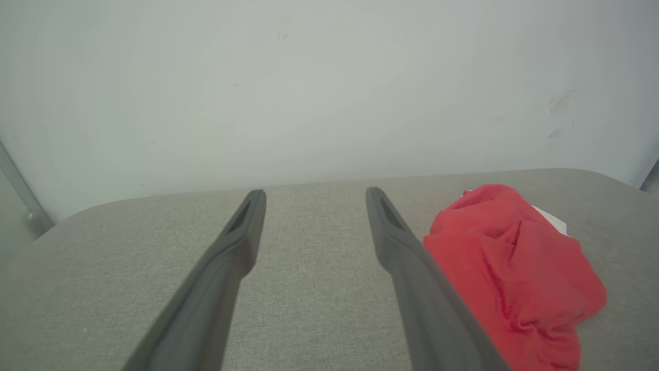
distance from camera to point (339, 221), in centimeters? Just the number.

36.1

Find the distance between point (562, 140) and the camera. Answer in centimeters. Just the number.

70.4

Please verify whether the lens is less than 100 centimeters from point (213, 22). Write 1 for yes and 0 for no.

1

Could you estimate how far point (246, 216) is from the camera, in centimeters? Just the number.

8.7

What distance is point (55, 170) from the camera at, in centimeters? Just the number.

57.2

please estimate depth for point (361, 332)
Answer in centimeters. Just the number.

22.3

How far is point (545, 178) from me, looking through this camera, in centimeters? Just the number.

48.6

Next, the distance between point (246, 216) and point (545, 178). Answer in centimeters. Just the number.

61.3

